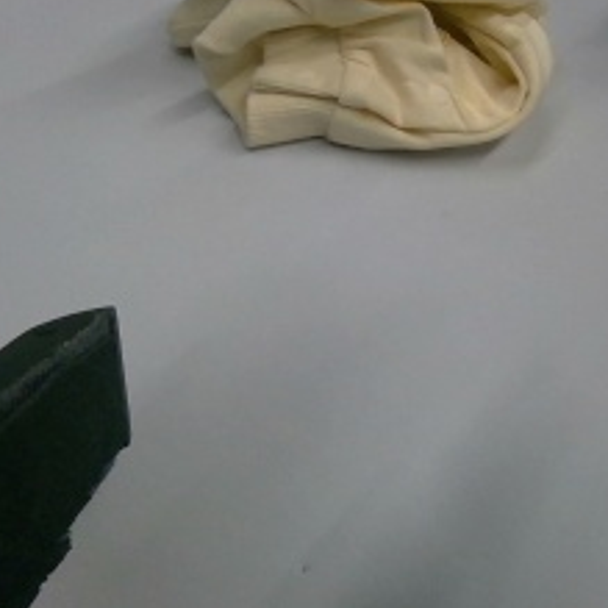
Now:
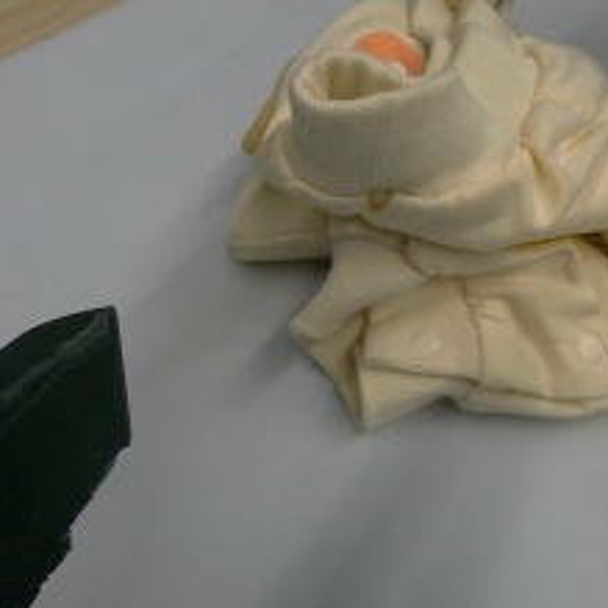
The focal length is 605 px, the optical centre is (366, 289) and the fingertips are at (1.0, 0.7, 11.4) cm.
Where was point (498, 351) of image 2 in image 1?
[357, 78]
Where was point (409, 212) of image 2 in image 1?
out of view
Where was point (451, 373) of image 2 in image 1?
[318, 92]
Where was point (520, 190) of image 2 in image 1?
out of view
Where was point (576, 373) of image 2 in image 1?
[421, 105]
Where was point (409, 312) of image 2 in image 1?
[295, 56]
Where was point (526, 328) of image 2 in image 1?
[384, 71]
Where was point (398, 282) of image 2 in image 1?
[280, 11]
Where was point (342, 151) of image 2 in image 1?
out of view
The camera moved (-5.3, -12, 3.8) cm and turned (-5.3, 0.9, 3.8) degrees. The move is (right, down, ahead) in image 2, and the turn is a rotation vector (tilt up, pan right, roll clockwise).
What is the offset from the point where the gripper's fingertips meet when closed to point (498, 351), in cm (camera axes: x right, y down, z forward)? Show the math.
Same point in image 1: (357, 78)
Lens distortion: small
Corrected for the turn = (357, 78) rotated by (5.3, -0.9, -3.8) degrees = (331, 14)
Shift in y = 14 - 351 = -337 px
Pixels from centre = 14 - 289 = -275 px
Depth = (focal length · move down - pixels from centre · move ahead) / shift = (605 · (-12) - (-275) · 3.8) / (-337) = (-7260 - (-1045)) / (-337) = -6215 / (-337) = 18.4 cm
Right of the camera = (x - centre x) · depth / focal length = (498 - 366) · 18.4 / 605 = 4.0 cm
Down from the camera = (y - centre y) · depth / focal length = (351 - 289) · 18.4 / 605 = 1.9 cm
From the fingertips = (right, down, depth) - fingertips = (4.0, 1.9, 18.4) - (1.0, 0.7, 11.4) = (3.0, 1.2, 7.0) cm
Would closing now pinch that exact spot? no
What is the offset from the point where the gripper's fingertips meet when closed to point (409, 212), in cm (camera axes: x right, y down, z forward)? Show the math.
Same point in image 1: out of view, so can't triangulate
Depth by eye ≈ 15.8 cm
Right of the camera = (x - centre x) · depth / focal length = (409 - 366) · 15.8 / 605 = 1.1 cm
Down from the camera = (y - centre y) · depth / focal length = (212 - 289) · 15.8 / 605 = -2.0 cm
From the fingertips = (right, down, depth) - fingertips = (1.1, -2.0, 15.8) - (1.0, 0.7, 11.4) = (0.1, -2.7, 4.4) cm
Would closing now pinch that exact spot? no
